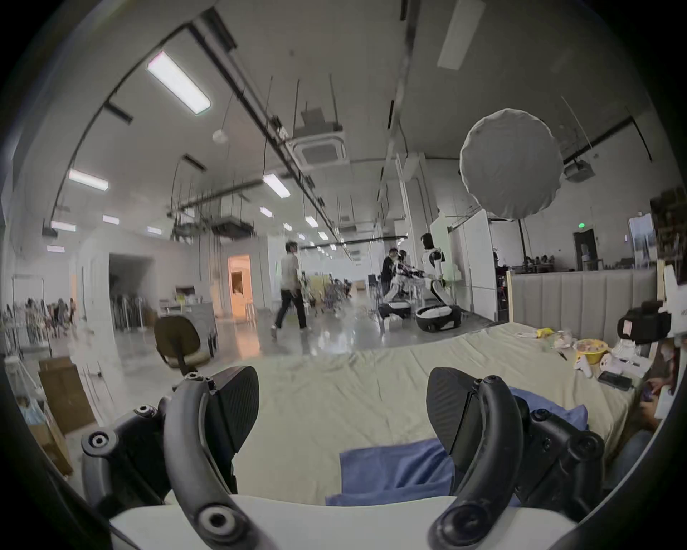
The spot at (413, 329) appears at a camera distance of 328.8cm.
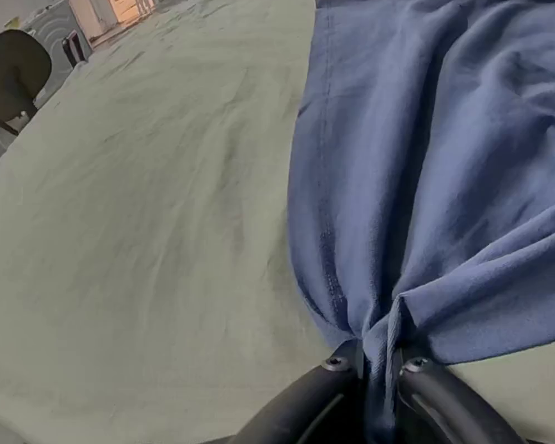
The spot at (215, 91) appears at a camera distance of 27.4cm.
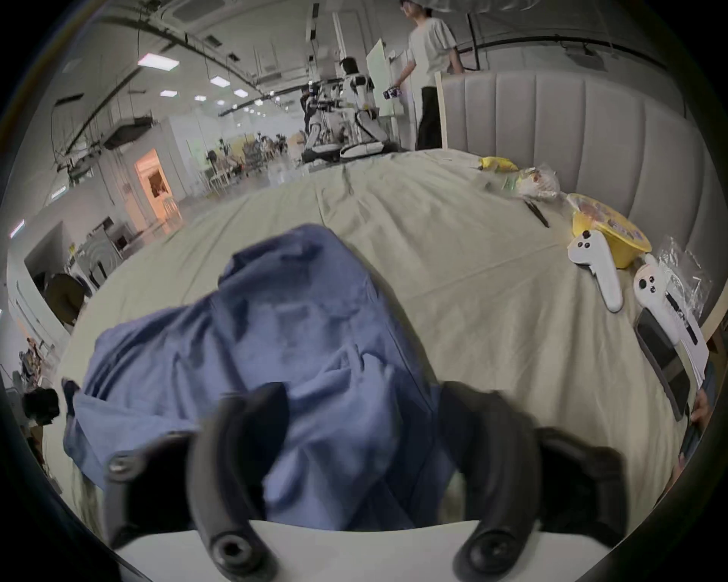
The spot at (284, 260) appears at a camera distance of 23.7cm.
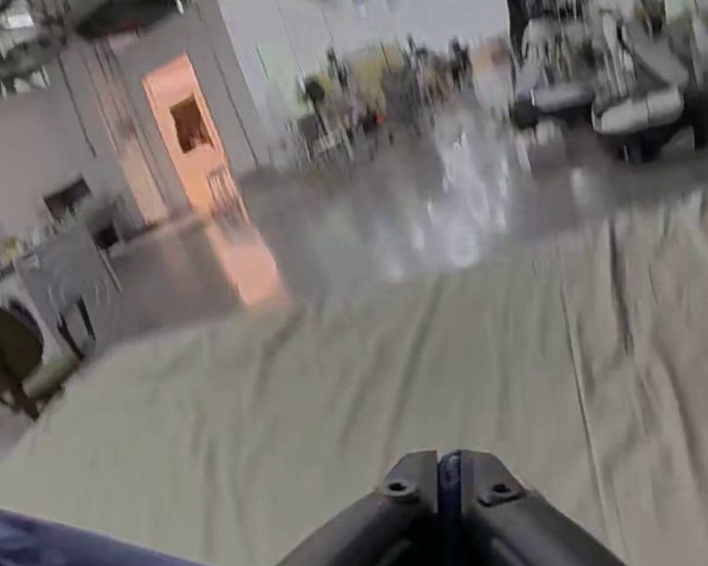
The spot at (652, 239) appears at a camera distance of 81.4cm.
